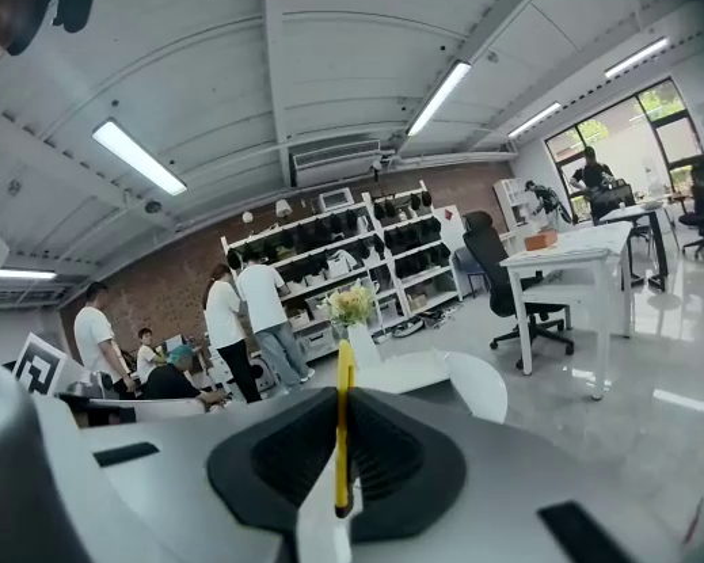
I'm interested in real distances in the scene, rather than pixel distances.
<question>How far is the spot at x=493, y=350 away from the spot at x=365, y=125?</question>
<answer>3.09 metres</answer>
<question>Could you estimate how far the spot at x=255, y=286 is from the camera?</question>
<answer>1.93 metres</answer>
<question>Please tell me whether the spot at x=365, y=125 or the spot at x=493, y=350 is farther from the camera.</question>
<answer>The spot at x=365, y=125</answer>
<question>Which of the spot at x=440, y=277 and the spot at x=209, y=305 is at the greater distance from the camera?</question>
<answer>The spot at x=440, y=277</answer>
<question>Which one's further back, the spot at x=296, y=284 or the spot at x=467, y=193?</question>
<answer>The spot at x=467, y=193</answer>
